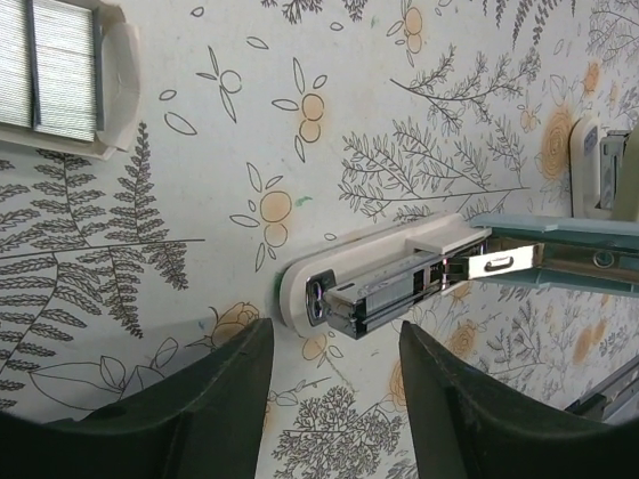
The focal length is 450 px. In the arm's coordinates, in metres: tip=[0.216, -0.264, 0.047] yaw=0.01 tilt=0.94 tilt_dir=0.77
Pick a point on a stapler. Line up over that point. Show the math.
Stapler: pixel (616, 164)
Where the gripper would land: (296, 315)
Offset right in the image ~ 0.232 m
Offset up in the image ~ 0.049 m
Image right, in the arm's axes = (cos(yaw), sin(yaw)) = (cos(0.01), sin(0.01)) = (1.000, 0.010)
Image up, in the arm's axes = (-sin(yaw), cos(yaw)) = (-0.010, 1.000)
Move = offset right * image right + offset up * image up = 0.232 * (1.000, 0.010) + 0.049 * (-0.010, 1.000) = (0.232, 0.051) m
New position = tip + move = (0.216, -0.264) + (0.232, 0.051) = (0.448, -0.213) m
Length of the move = sqrt(0.232**2 + 0.051**2) = 0.238 m
Lined up to begin with (within 0.02 m)? 0.238 >= 0.02, so no
